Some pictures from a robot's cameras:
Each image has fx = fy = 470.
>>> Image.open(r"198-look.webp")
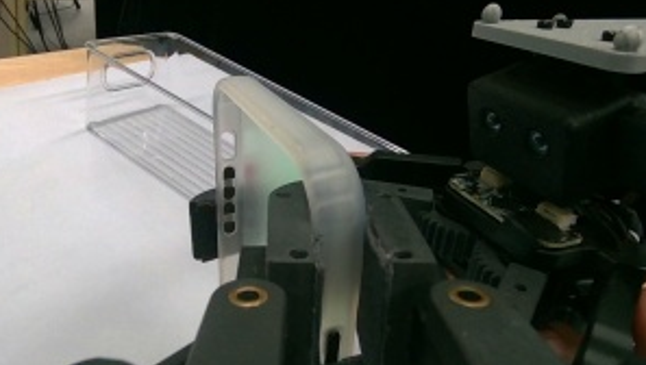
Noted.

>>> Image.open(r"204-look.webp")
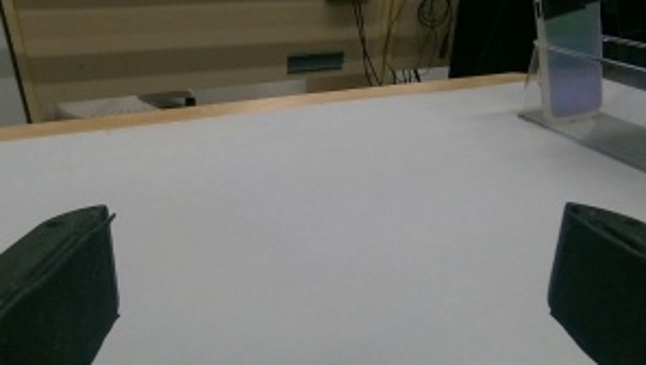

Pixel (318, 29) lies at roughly 158.6 centimetres from the camera.
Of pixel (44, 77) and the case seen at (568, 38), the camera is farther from pixel (44, 77).
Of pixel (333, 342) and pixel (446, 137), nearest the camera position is pixel (333, 342).
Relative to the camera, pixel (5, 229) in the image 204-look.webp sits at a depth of 25.8 centimetres.
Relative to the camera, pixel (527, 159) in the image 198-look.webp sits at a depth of 15.4 centimetres.
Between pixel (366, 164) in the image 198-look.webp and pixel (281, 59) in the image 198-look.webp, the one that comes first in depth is pixel (366, 164) in the image 198-look.webp.
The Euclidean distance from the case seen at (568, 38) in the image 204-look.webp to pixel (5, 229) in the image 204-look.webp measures 48.8 centimetres.
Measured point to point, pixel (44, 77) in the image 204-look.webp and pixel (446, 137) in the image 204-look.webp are 125.1 centimetres apart.
